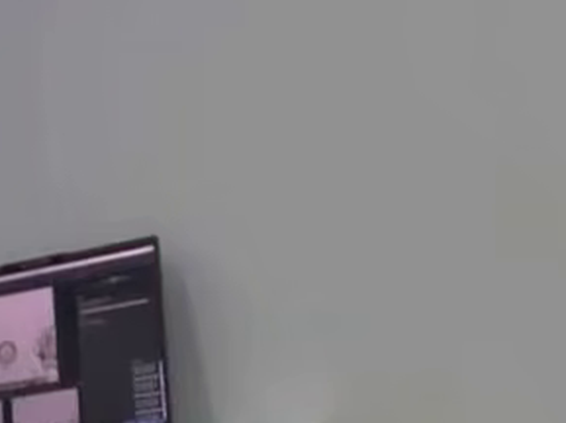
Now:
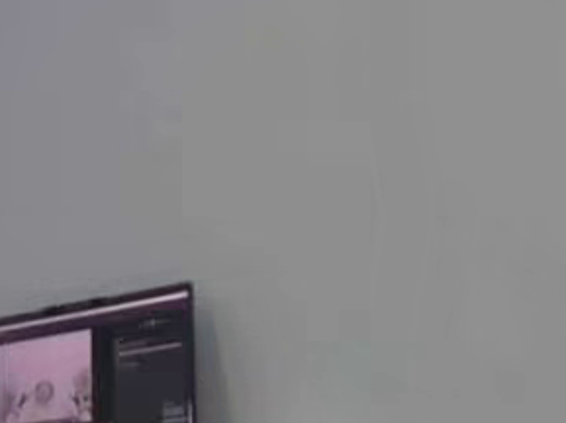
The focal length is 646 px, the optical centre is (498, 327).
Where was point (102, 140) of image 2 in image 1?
[54, 87]
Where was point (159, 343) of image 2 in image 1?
[125, 300]
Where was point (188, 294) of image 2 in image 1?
[154, 249]
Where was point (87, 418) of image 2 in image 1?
[53, 378]
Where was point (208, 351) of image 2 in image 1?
[177, 307]
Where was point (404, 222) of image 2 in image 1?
[376, 170]
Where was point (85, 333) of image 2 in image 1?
[46, 291]
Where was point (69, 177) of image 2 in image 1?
[20, 127]
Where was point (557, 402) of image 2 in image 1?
[535, 351]
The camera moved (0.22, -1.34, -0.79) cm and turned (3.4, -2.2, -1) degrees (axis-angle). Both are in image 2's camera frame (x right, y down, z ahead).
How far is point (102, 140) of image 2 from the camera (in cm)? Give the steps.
In image 1: (54, 87)
Lens distortion: too large to triangulate
Depth ≈ 87.5 cm
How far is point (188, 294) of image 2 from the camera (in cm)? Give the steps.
In image 1: (154, 249)
Lens distortion: small
With the camera's turn undone = (154, 249) rotated by (-3.4, 2.2, 1) degrees = (188, 283)
Parallax in y = 283 − 294 = -11 px
Pixels from centre = 283 − 327 = -44 px
Depth = (focal length × move down − pixels from centre × move ahead) ÷ parallax = (646 × (-1.34) − (-44) × (-0.79)) ÷ (-11) = (-865.64 − 34.76) ÷ (-11) = -900.4 ÷ (-11) = 81.9 cm
